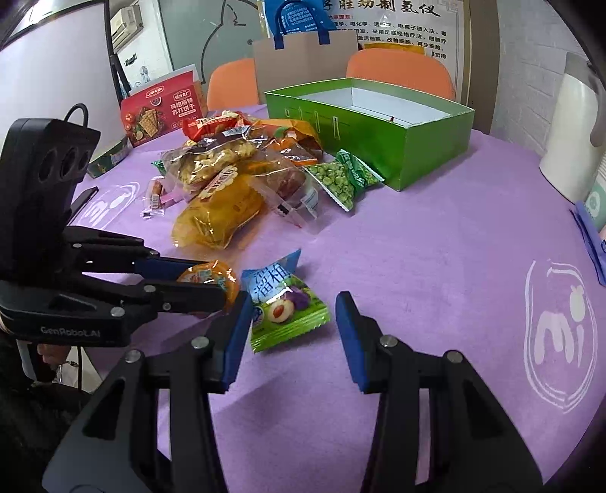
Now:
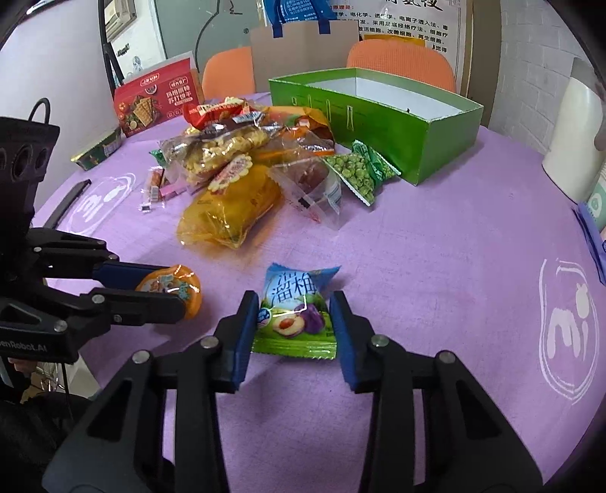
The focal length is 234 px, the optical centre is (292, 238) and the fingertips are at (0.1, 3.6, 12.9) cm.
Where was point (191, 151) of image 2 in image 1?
[185, 162]
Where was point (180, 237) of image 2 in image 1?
[175, 240]
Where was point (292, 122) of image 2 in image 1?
[281, 133]
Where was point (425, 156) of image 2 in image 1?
[407, 162]
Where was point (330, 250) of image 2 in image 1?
[307, 252]
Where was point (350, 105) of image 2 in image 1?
[336, 116]
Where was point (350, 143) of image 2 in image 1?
[336, 152]
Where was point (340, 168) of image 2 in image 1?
[321, 176]
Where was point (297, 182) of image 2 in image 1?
[277, 190]
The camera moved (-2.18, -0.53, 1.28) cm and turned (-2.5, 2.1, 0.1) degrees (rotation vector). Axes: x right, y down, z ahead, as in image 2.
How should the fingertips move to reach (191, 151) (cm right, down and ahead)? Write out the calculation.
Match in image 1: (185, 162)
Lens distortion: too large to triangulate
Estimated depth ≈ 17.1 cm
Right of the camera ≈ -8.3 cm
Down from the camera ≈ -7.2 cm
Offset = (right, down, depth) - fingertips = (-8.3, -7.2, 17.1) - (0.1, 3.6, 12.9) = (-8.4, -10.8, 4.2) cm
Would closing now pinch that exact spot? no
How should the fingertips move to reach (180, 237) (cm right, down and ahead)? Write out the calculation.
Match in image 1: (175, 240)
Lens distortion: too large to triangulate
Estimated depth ≈ 17.1 cm
Right of the camera ≈ -8.9 cm
Down from the camera ≈ -0.1 cm
Offset = (right, down, depth) - fingertips = (-8.9, -0.1, 17.1) - (0.1, 3.6, 12.9) = (-9.0, -3.7, 4.2) cm
Would closing now pinch that exact spot? no
